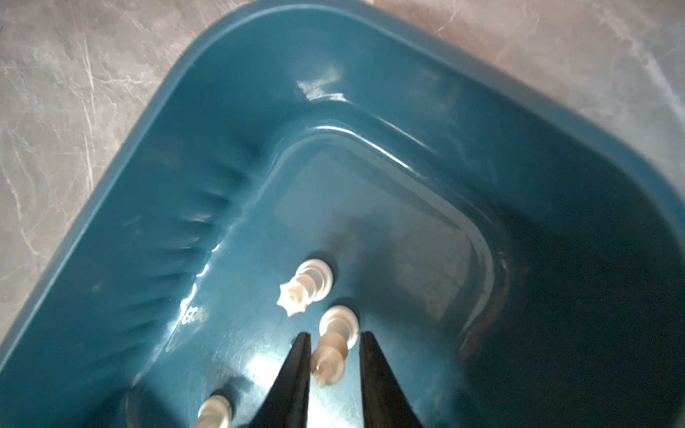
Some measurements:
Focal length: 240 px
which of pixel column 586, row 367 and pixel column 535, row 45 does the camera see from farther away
pixel column 535, row 45
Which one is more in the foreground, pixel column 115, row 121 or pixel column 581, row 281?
pixel column 581, row 281
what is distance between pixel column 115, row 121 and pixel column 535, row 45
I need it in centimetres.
26.1
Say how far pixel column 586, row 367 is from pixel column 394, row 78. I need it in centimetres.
10.3
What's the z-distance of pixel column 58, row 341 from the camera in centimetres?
9.5
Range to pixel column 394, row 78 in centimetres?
8.2
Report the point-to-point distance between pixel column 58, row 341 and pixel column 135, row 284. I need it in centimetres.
2.8
